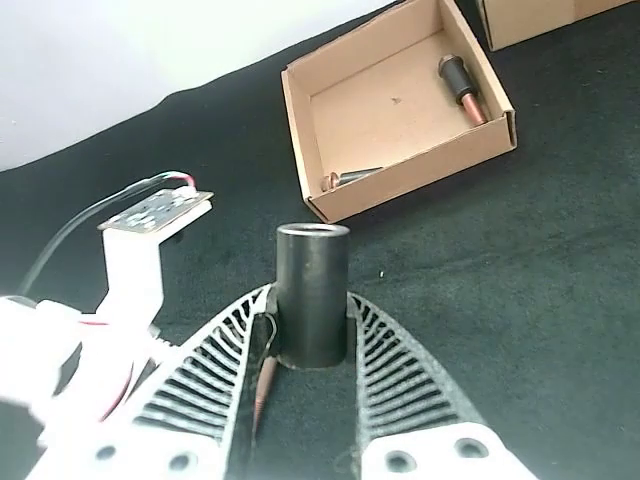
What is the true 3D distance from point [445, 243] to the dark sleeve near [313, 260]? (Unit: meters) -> Straight-line distance, point [445, 243] to the dark sleeve near [313, 260]: 0.221 m.
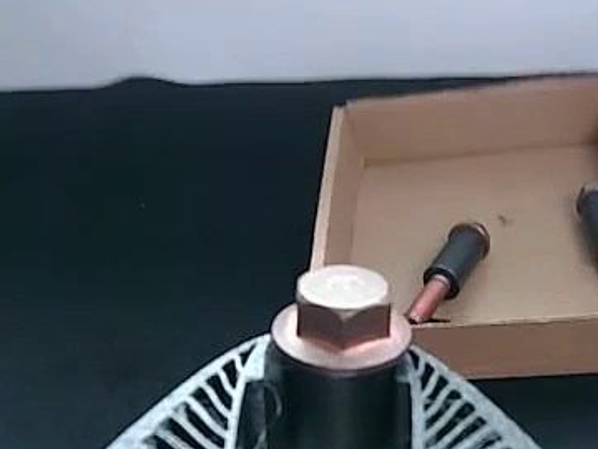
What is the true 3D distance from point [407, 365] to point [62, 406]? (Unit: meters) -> Straight-line distance, point [407, 365] to point [62, 406]: 0.274 m.
